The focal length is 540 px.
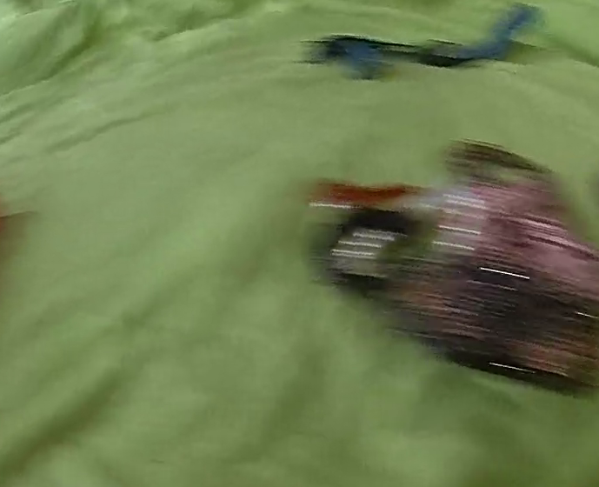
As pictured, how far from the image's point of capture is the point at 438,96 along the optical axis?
0.393 meters

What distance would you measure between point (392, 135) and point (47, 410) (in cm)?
27.0

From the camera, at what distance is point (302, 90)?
41.2 cm

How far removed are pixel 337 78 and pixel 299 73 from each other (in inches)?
1.37

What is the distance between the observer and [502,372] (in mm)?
211

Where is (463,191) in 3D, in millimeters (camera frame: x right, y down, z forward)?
(90, -31, 281)

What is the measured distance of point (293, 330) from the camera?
241mm

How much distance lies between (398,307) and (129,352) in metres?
0.128

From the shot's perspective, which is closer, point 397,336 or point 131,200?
point 397,336

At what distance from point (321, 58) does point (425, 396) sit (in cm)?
32.9

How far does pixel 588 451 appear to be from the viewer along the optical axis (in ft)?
0.577

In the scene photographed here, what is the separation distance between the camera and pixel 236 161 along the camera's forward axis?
1.141 ft

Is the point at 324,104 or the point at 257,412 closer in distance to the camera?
the point at 257,412

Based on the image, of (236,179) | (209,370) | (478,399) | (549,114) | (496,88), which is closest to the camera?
(478,399)

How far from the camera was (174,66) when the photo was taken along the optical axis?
19.33 inches

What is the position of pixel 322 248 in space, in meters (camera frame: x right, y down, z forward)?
(0.012, 0.002, 0.277)

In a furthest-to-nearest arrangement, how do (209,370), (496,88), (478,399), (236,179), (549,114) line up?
(496,88) → (549,114) → (236,179) → (209,370) → (478,399)

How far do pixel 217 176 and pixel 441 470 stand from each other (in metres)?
0.228

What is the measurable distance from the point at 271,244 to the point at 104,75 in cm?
35.8

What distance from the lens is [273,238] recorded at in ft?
0.937

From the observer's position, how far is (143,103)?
439mm

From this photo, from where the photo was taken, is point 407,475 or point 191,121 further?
point 191,121

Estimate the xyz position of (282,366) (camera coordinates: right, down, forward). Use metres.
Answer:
(-0.007, 0.053, 0.226)
